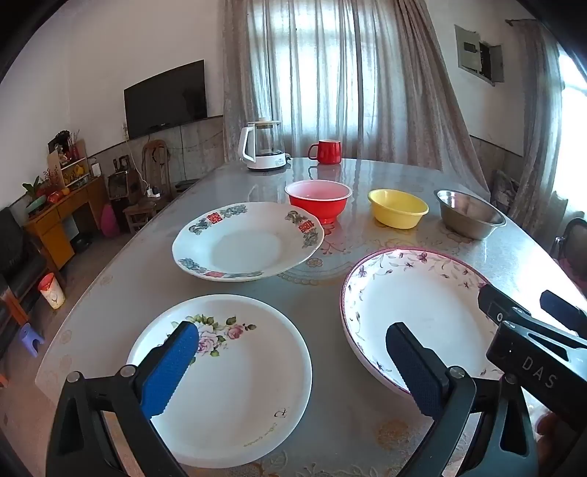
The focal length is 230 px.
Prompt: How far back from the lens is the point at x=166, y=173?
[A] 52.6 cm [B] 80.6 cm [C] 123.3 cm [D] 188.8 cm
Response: [D] 188.8 cm

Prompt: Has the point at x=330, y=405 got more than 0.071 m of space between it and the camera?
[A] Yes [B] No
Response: [A] Yes

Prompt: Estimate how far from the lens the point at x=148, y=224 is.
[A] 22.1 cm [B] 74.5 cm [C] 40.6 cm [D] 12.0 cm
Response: [C] 40.6 cm

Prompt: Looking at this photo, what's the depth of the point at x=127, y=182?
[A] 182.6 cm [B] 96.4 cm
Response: [A] 182.6 cm

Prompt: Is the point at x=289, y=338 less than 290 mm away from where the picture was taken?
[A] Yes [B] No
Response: [A] Yes

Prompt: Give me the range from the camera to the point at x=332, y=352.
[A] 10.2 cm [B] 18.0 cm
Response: [B] 18.0 cm

